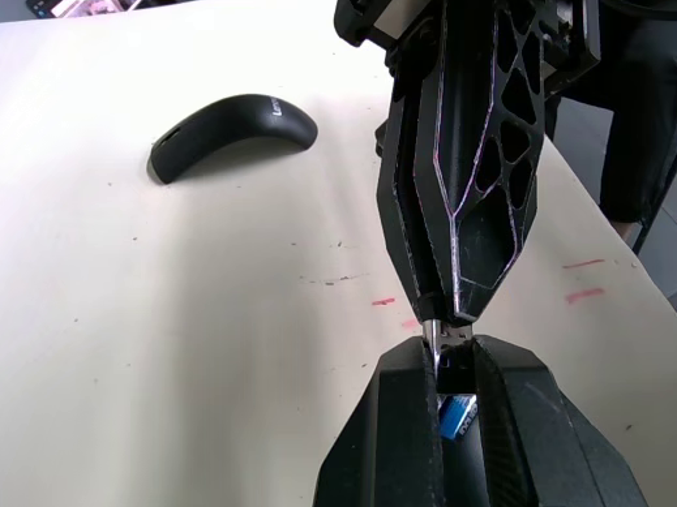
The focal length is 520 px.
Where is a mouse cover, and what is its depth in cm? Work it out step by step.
Location: (234, 124)
Endpoints: (150, 152), (306, 113)
Apparent size = √((306 − 150)² + (152 − 113)²) = 161 px
Real size ≈ 10.9 cm
Depth = focal length × real size ÷ apparent size = 520 × 10.9 ÷ 161 = 35.2 cm
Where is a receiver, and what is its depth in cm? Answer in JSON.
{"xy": [432, 338], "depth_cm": 9.5}
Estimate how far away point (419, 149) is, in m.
0.106
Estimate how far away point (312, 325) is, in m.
0.253
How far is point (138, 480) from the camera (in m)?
0.206
